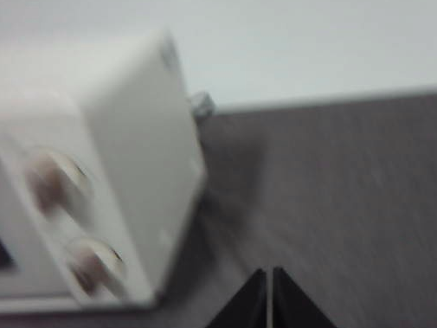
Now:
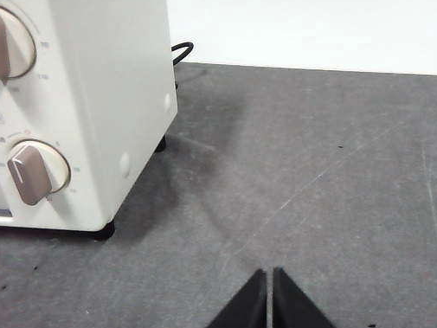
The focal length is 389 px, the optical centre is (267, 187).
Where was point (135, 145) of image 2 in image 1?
[170, 217]
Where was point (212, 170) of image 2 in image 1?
[241, 223]
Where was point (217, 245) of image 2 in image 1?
hidden
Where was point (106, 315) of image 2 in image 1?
out of view
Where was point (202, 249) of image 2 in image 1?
hidden
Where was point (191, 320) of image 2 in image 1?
out of view
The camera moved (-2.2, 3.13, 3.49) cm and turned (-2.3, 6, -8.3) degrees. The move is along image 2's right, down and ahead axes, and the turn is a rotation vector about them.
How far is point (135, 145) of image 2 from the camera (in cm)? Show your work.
Same point in image 1: (170, 217)
Lens distortion: small
With the camera's turn undone = (170, 217) rotated by (2.3, -6, 8.3) degrees = (123, 184)
Shift in y = 184 - 145 = 39 px
Pixels from centre = 184 - 187 = -3 px
Depth = (focal length × move down - pixels from centre × move ahead) / shift = (389 × 3.13 - (-3) × 3.49) / 39 = (1217.57 - (-10.47)) / 39 = 1228.04 / 39 = 31.5 cm
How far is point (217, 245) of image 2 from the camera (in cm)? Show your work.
Same point in image 1: hidden, so can't triangulate
Depth ≈ 30.7 cm
